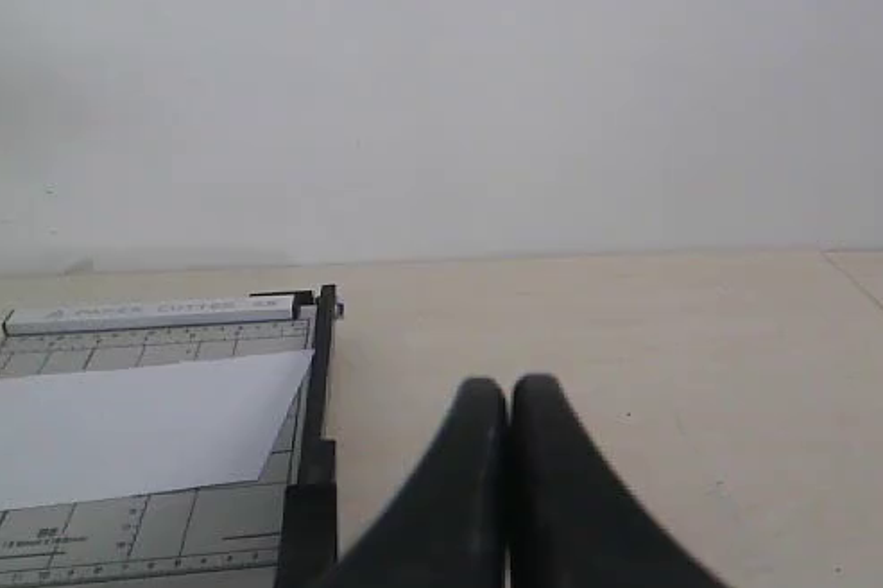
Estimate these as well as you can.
- What lateral offset separates the paper at (124,425) from the gripper's fingertips?
A: right 0.19 m B: left 0.19 m
- B
- What's the planar correction from the current tool axis to the blade at (314,438)?
A: left 0.09 m, down 0.19 m B: right 0.09 m, down 0.19 m C: right 0.09 m, up 0.19 m D: left 0.09 m, up 0.19 m
- A
- how far forward along the gripper's pointing direction is the paper at (124,425) relative to the finger tips
A: 0.13 m B: 0.27 m C: 0.06 m
- B
